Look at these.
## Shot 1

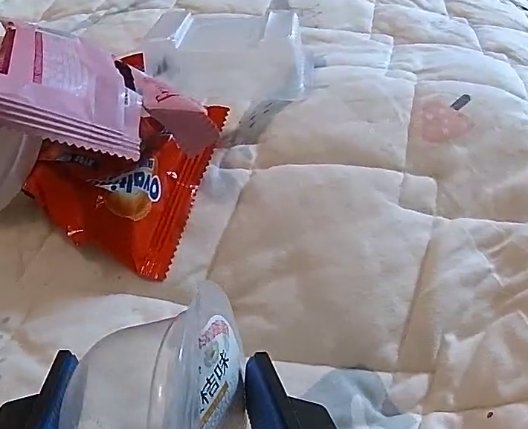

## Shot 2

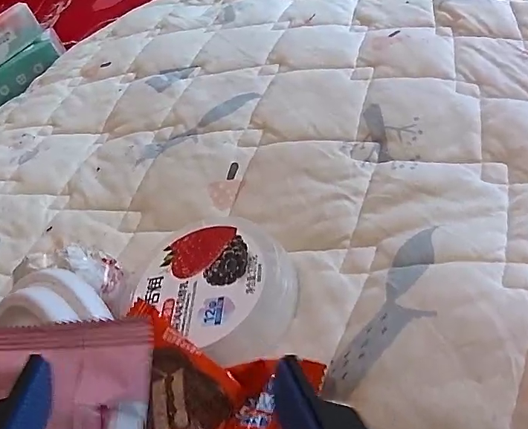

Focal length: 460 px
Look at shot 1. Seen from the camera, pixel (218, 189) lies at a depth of 19 cm.
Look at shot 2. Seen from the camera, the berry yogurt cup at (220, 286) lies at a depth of 21 cm.
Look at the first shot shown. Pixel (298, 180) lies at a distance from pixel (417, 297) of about 6 cm.
